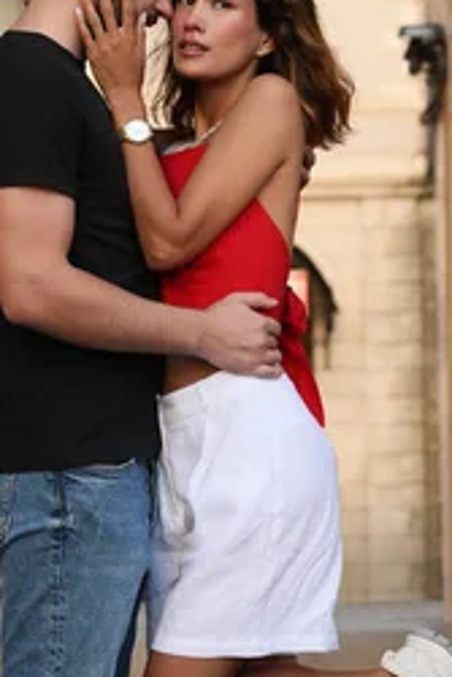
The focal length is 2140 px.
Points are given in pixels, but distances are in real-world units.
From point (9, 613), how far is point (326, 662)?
7.51 m

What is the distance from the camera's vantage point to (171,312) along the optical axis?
10.3ft

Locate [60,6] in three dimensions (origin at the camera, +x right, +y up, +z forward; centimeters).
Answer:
(-25, 50, 323)

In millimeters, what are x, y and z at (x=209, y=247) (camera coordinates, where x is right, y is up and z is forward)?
(-25, 137, 3254)

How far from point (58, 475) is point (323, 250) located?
17.6 m

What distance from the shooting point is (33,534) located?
123 inches

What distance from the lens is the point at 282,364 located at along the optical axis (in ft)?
10.8

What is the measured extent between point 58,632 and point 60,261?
1.77ft

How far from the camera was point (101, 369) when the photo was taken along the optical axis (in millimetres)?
3163

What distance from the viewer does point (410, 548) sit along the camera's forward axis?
2008 cm

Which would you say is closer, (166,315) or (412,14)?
(166,315)

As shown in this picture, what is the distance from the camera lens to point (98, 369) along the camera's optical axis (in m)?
3.16

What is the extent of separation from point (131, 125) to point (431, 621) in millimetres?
11856

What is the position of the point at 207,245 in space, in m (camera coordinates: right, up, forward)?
(-0.03, 0.14, 3.21)

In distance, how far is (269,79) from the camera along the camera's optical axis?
3.30 meters

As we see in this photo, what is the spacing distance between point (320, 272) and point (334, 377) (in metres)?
1.02

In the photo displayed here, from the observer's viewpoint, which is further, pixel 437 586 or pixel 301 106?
pixel 437 586

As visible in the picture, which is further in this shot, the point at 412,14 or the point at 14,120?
the point at 412,14

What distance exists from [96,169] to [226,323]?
0.98 feet

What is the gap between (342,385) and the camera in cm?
2044

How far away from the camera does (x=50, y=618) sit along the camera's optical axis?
3113mm
